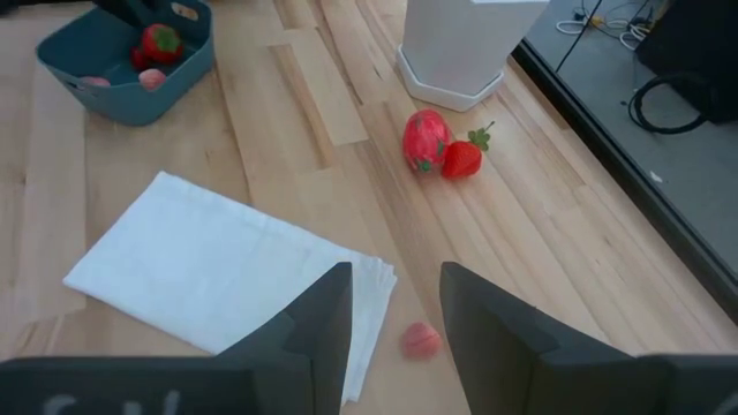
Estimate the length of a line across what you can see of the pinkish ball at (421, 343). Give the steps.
Actual size ≈ 2.8 cm
Endpoints: (421, 322), (421, 360)
Size in the image = 360 - 322 = 38 px
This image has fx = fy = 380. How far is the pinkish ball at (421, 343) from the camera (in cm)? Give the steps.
Depth = focal length · actual size / size in the image = 380 · 2.8 / 38 = 28.0 cm
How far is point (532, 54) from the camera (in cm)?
49.7
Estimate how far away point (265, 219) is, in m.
0.329
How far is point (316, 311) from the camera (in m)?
0.074
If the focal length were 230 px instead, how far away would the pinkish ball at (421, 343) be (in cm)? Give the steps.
Depth = focal length · actual size / size in the image = 230 · 2.8 / 38 = 16.9 cm
